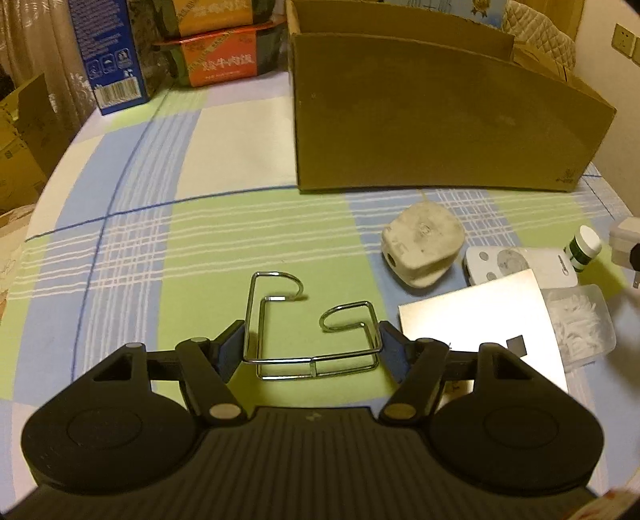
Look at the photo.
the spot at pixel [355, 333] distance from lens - 6.7 inches
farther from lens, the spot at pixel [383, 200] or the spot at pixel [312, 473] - the spot at pixel [383, 200]
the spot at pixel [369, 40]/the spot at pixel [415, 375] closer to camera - the spot at pixel [415, 375]
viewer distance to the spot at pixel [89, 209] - 9.1 inches
